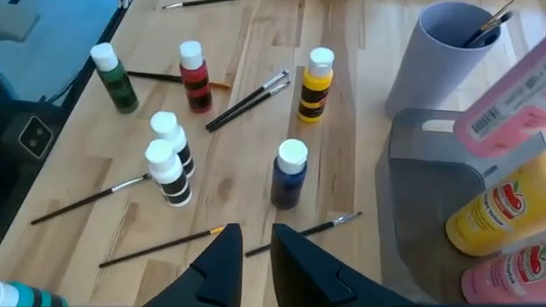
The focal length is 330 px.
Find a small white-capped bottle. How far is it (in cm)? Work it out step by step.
Pixel: (166, 167)
Opposite edges: (154, 180), (182, 166)
Apparent size = √((182 - 154)² + (180 - 166)²) = 31 px
True size ≈ 3.1 cm
Depth = focal length · true size / apparent size = 330 · 3.1 / 31 = 33.0 cm
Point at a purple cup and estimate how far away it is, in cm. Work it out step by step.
Pixel: (437, 64)
Opposite edges: (410, 39), (459, 83)
Apparent size = √((459 - 410)² + (83 - 39)²) = 66 px
True size ≈ 7.0 cm
Depth = focal length · true size / apparent size = 330 · 7.0 / 66 = 35.0 cm
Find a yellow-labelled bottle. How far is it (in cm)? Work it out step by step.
Pixel: (318, 73)
Opposite edges: (303, 83), (328, 87)
Apparent size = √((328 - 303)² + (87 - 83)²) = 25 px
True size ≈ 2.9 cm
Depth = focal length · true size / apparent size = 330 · 2.9 / 25 = 38.3 cm
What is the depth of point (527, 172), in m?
0.24
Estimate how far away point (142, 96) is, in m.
0.48
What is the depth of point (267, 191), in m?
0.39
